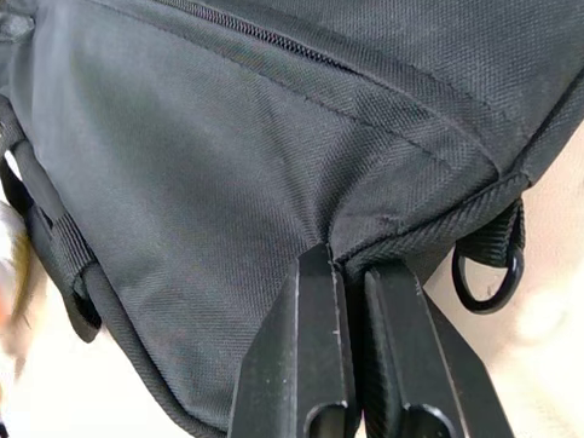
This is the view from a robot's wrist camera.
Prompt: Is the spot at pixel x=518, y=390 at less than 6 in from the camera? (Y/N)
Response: Y

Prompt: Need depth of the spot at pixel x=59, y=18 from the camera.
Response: 9.5 in

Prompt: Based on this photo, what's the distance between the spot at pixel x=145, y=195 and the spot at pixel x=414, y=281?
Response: 4.1 in

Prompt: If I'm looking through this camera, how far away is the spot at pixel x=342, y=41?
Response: 4.2 in

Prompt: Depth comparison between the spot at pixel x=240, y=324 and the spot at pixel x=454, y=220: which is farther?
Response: the spot at pixel x=240, y=324

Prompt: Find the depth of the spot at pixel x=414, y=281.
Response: 3.0 in

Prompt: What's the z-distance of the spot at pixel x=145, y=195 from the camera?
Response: 6.0 in

